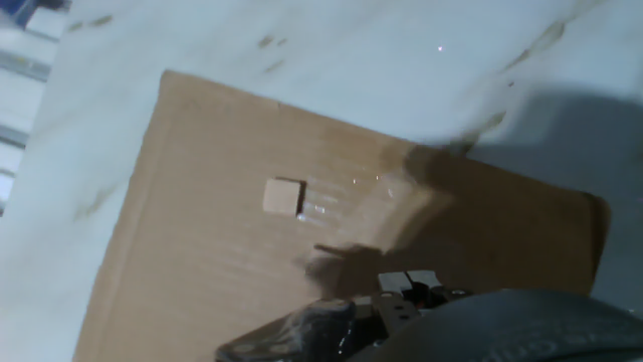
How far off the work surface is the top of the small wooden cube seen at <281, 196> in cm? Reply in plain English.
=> The top of the small wooden cube seen at <281, 196> is 2.6 centimeters above the work surface.
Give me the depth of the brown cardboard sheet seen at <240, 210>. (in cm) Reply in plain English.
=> The brown cardboard sheet seen at <240, 210> appears at a camera distance of 28.5 centimeters.
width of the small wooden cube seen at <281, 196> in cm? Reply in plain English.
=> The small wooden cube seen at <281, 196> measures 2.1 centimeters across.
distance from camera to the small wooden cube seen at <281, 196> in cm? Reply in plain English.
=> Looking through the camera, the small wooden cube seen at <281, 196> is about 26.4 centimeters away.
